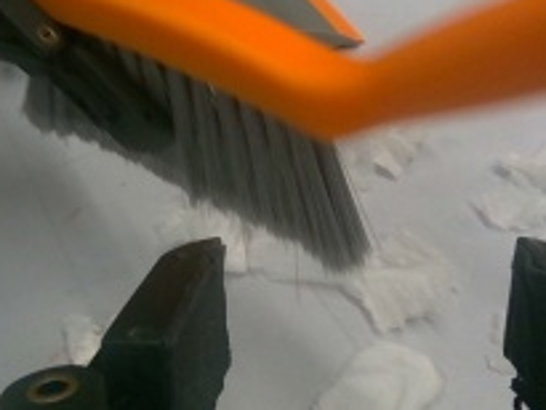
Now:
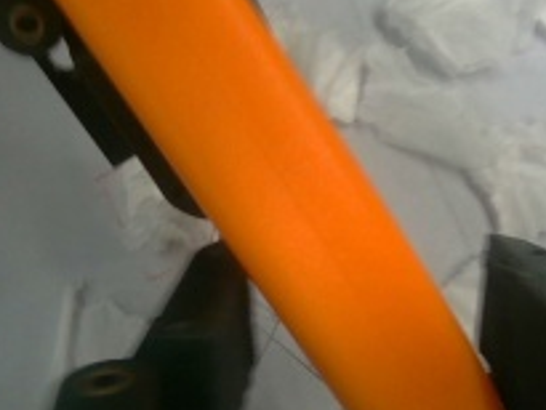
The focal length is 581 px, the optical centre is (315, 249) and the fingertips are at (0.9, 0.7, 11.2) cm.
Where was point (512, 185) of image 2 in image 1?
[378, 288]
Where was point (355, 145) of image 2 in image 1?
[253, 288]
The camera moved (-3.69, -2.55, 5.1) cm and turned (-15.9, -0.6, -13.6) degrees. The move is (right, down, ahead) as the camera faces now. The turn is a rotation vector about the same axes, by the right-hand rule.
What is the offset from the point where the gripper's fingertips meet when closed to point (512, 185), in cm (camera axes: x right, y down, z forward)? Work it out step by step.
Match in image 1: (378, 288)
Lens distortion: small
Corrected for the turn = (378, 288) rotated by (15.9, 0.6, 13.6) degrees = (393, 141)
Shift in x = 393 - 512 = -119 px
Pixels from centre = 393 - 315 = 78 px
Depth = (focal length × move right - pixels from centre × move ahead) / shift = (581 × (-3.69) - 78 × 5.1) / (-119) = (-2143.89 - 397.8) / (-119) = -2541.69 / (-119) = 21.4 cm
Right of the camera = (x - centre x) × depth / focal length = (512 - 315) × 21.4 / 581 = 7.3 cm
Down from the camera = (y - centre y) × depth / focal length = (185 - 249) × 21.4 / 581 = -2.4 cm
Offset = (right, down, depth) - fingertips = (7.3, -2.4, 21.4) - (0.9, 0.7, 11.2) = (6.4, -3.1, 10.2) cm
Between the fingers? no
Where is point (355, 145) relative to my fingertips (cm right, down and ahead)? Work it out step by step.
Match in image 1: (253, 288)
Lens distortion: small
Corrected for the turn = (253, 288) rotated by (15.9, 0.6, 13.6) degrees = (270, 111)
Shift in x = 270 - 355 = -85 px
Pixels from centre = 270 - 315 = -45 px
Depth = (focal length × move right - pixels from centre × move ahead) / shift = (581 × (-3.69) - (-45) × 5.1) / (-85) = (-2143.89 - (-229.5)) / (-85) = -1914.39 / (-85) = 22.5 cm
Right of the camera = (x - centre x) × depth / focal length = (355 - 315) × 22.5 / 581 = 1.5 cm
Down from the camera = (y - centre y) × depth / focal length = (145 - 249) × 22.5 / 581 = -4.0 cm
Offset = (right, down, depth) - fingertips = (1.5, -4.0, 22.5) - (0.9, 0.7, 11.2) = (0.6, -4.7, 11.3) cm
Between the fingers? no
